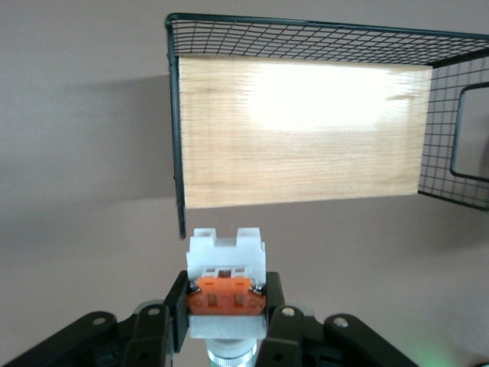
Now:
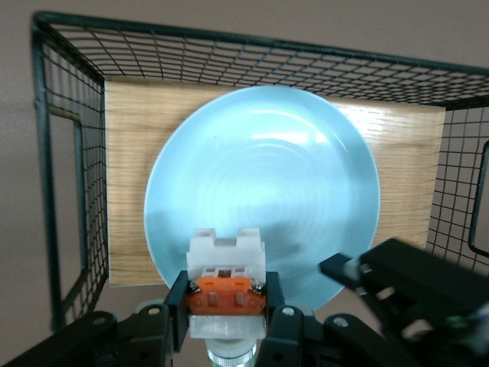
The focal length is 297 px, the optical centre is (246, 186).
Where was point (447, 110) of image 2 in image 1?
[433, 68]
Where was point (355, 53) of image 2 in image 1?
[357, 26]
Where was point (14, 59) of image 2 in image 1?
[86, 48]
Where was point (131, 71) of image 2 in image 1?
[197, 49]
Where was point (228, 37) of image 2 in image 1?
[278, 21]
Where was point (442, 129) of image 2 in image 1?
[429, 84]
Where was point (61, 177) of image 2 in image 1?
[125, 141]
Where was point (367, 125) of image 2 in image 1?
[369, 83]
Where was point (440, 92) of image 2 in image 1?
[423, 52]
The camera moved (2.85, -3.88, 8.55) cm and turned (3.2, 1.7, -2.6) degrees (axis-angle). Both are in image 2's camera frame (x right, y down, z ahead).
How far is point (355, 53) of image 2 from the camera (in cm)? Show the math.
Same point in image 1: (357, 26)
Lens distortion: small
Without the rotation = (357, 26) rotated by (-3.2, -1.7, 2.6) degrees = (351, 53)
Parallax in x = 351 - 355 = -4 px, too small to triangulate
Depth by eye ~ 13.9 cm
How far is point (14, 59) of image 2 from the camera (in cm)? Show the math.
Same point in image 1: (86, 48)
Lens distortion: small
Without the rotation = (86, 48) rotated by (-3.2, -1.7, 2.6) degrees = (85, 58)
Parallax in x = 85 - 14 = 71 px
Pixels from centre = 85 - 246 = -161 px
Depth = (focal length * move right - pixels from centre * move ahead) / parallax = (297 * 2.85 - (-161) * 8.55) / 71 = (846.45 - (-1376.55)) / 71 = 2223 / 71 = 31.3 cm
